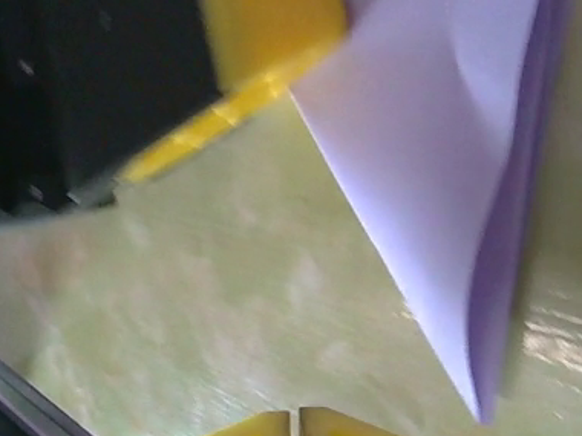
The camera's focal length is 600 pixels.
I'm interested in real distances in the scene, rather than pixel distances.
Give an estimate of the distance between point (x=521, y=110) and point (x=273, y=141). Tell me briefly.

~0.068 m

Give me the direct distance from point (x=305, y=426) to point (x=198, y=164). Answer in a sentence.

It comes to 0.116 m.

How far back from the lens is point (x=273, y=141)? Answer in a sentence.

Its depth is about 0.161 m.

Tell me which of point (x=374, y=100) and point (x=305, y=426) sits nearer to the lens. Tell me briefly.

Looks like point (x=305, y=426).

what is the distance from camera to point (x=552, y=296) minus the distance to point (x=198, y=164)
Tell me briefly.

-0.066 m, approximately.

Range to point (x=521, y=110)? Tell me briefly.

Close to 0.115 m.

